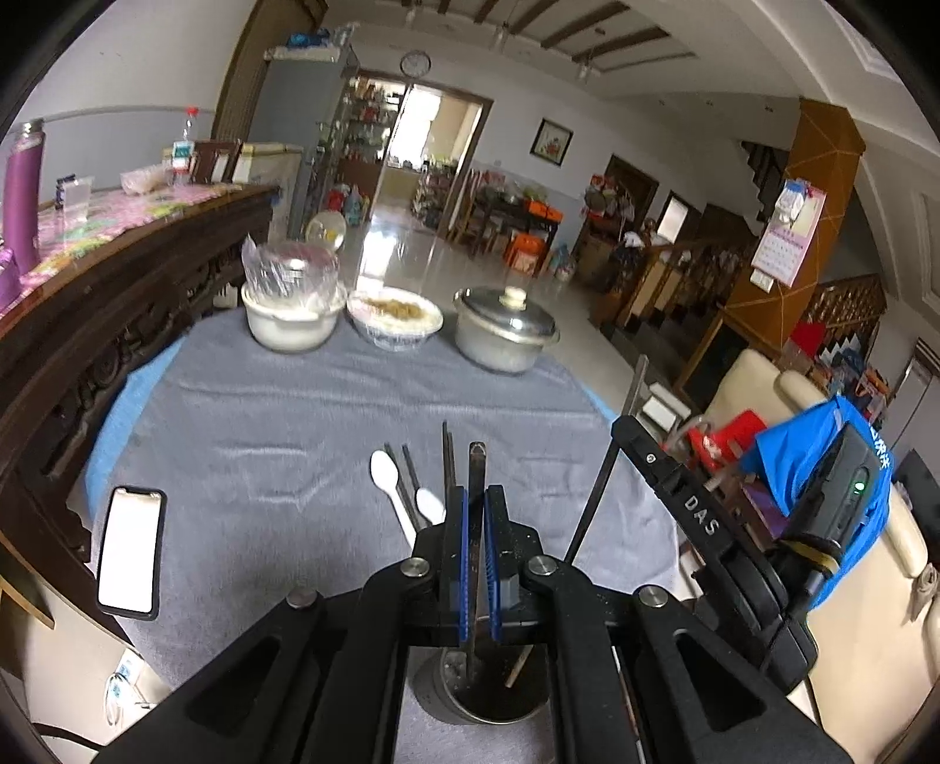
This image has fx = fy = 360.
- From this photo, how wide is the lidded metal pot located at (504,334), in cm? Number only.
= 19.7
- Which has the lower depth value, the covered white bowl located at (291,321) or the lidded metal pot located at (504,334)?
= covered white bowl
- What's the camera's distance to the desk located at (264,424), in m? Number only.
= 0.399
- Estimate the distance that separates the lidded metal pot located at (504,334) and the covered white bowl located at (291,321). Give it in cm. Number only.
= 34.9
